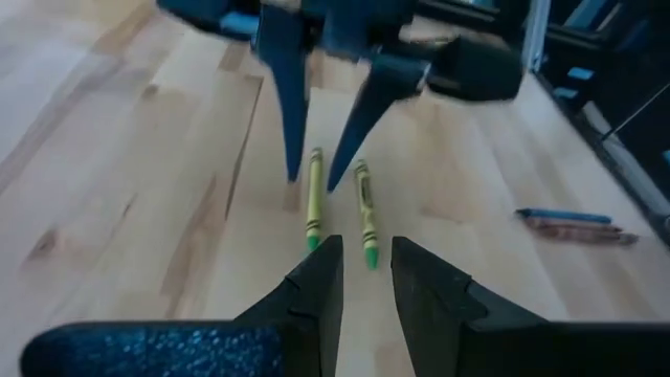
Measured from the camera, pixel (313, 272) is 8 centimetres away.
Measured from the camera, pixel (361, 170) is 26 centimetres away.
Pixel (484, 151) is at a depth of 32 centimetres.
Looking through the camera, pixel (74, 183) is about 20 centimetres away.
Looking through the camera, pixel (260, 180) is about 23 centimetres away.
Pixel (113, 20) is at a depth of 32 centimetres.
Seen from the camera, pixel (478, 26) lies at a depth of 56 centimetres.
